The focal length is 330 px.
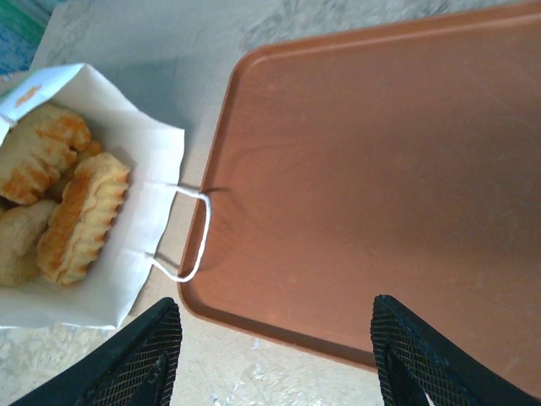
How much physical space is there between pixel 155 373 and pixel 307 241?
19.0 centimetres

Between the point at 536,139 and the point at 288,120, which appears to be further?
the point at 288,120

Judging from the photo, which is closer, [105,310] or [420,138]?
[420,138]

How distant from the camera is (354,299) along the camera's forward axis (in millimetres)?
233

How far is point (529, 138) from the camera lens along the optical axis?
0.216 metres

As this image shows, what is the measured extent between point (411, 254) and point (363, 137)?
100 millimetres

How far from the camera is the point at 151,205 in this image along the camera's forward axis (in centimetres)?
35.3

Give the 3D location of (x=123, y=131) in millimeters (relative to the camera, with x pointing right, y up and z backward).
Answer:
(-176, 83, -394)

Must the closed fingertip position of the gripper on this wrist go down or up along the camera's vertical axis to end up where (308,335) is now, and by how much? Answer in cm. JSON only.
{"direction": "down", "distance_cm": 6.5}

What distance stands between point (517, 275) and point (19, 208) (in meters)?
0.440

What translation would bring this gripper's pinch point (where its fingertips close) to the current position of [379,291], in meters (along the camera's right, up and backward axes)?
(0.074, -0.030, -0.133)

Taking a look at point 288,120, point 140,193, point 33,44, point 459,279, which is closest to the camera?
point 459,279

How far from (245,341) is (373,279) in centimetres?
11.1

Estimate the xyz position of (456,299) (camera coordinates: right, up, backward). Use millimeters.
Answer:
(117, -62, -207)

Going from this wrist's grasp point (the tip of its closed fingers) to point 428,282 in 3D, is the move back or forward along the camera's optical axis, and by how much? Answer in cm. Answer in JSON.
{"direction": "forward", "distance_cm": 12.1}

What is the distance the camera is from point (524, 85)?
0.227 metres

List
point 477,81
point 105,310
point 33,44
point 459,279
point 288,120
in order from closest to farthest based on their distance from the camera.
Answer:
point 459,279 < point 477,81 < point 288,120 < point 105,310 < point 33,44

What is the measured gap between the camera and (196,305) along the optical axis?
28.6cm

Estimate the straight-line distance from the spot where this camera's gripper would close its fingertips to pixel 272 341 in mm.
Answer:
164

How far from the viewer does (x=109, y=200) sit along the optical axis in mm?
347

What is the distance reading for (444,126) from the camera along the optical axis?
0.795ft

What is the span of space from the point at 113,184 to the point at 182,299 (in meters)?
0.148

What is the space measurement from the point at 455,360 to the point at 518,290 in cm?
17.9

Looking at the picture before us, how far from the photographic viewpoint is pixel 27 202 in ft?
1.125

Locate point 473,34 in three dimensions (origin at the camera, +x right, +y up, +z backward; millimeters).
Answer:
(158, 129, -254)

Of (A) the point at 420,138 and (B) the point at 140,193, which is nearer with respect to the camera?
(A) the point at 420,138

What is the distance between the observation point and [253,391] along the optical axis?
0.246m
